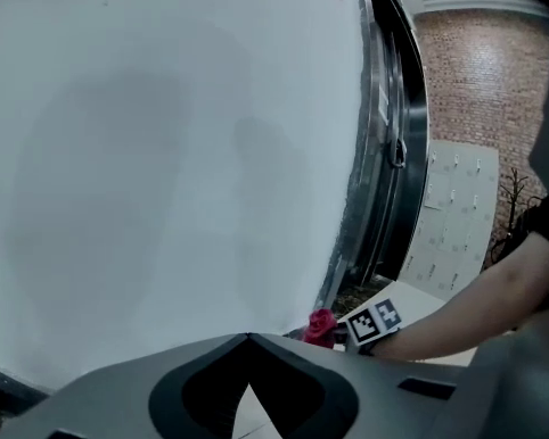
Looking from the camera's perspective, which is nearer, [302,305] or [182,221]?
[182,221]

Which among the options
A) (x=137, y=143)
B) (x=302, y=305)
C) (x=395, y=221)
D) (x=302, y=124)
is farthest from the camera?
(x=395, y=221)

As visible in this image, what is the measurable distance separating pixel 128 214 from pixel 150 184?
47 millimetres

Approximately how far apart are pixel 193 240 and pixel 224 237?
2.02 inches

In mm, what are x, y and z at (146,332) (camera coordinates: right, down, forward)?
(-206, 182, 196)

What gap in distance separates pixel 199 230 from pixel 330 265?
0.373m

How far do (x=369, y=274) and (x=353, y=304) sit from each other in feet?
1.488

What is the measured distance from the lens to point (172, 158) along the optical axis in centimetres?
19.4

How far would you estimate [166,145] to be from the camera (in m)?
0.186

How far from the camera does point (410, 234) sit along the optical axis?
1518mm

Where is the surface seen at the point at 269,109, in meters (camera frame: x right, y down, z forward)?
(-0.005, -0.186, 0.269)

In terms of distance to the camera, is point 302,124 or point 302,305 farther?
point 302,305

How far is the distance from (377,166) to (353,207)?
3.050ft

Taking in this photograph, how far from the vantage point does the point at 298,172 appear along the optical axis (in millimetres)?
337

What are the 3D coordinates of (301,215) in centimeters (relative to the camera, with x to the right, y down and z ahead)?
(5.7, -0.9, 36.5)

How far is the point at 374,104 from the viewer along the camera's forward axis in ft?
1.492

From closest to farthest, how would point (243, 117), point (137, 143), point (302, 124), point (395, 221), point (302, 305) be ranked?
1. point (137, 143)
2. point (243, 117)
3. point (302, 124)
4. point (302, 305)
5. point (395, 221)

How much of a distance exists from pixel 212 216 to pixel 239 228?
5.2 centimetres

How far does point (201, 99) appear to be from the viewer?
200 mm

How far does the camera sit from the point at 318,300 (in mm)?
480

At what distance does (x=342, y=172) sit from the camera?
43.2cm

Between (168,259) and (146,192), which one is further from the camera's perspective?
(168,259)

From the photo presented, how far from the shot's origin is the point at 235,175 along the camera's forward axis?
0.256 m
